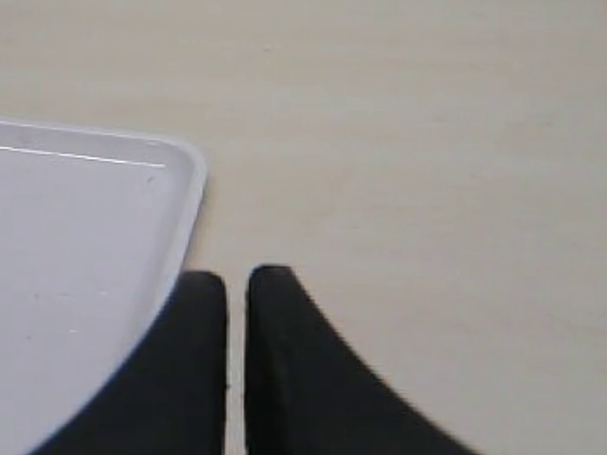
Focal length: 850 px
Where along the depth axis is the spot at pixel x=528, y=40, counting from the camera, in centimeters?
59.0
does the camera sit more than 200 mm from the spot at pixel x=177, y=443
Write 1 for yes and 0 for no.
0
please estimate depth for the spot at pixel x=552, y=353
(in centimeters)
38.2
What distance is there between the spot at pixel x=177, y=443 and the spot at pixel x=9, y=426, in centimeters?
28.0
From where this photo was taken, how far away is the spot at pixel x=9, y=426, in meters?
0.327
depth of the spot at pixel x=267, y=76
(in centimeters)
53.2
